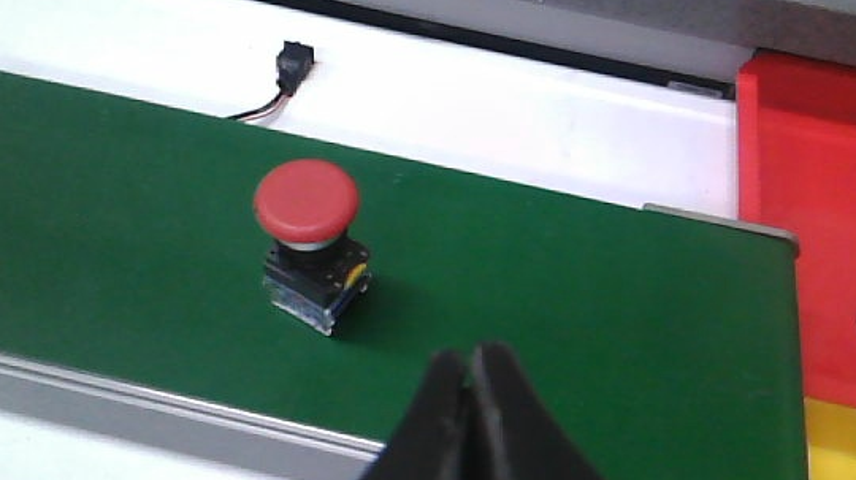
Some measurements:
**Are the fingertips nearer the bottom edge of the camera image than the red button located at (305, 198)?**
Yes.

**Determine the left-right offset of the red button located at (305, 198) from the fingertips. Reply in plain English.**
To line the gripper up with the red button located at (305, 198), it needs to move 6.4 centimetres left.

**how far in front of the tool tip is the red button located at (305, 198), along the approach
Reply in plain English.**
The remaining forward travel before the fingers are even with the red button located at (305, 198) is 17.4 centimetres.

